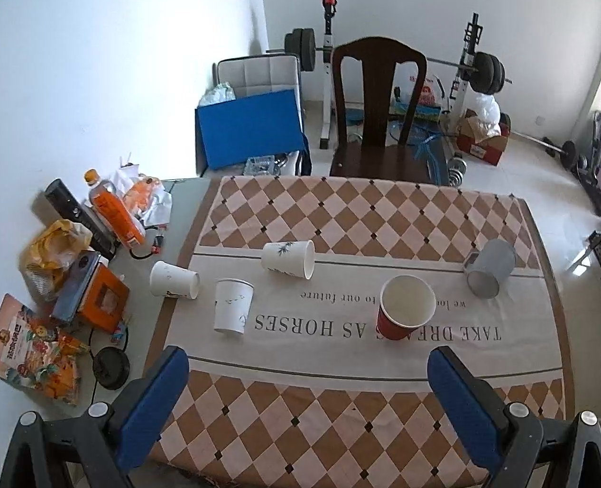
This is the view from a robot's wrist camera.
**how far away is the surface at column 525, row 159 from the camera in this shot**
189.7 centimeters

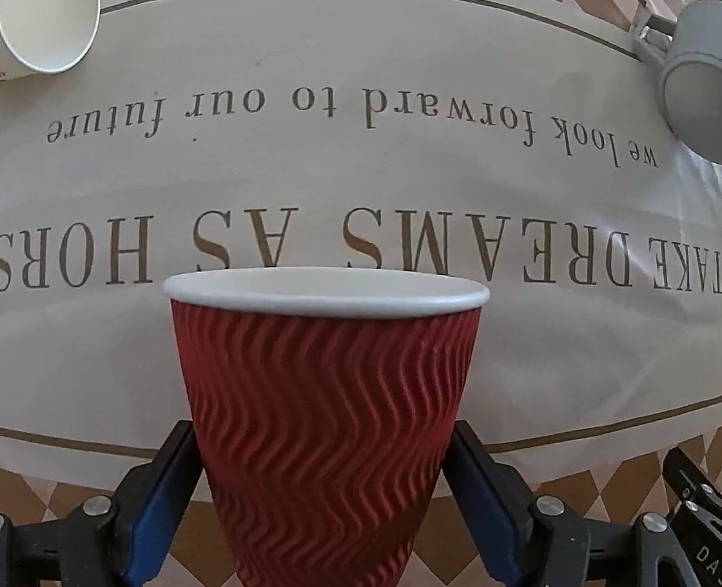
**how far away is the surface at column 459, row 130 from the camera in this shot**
16.0 centimeters

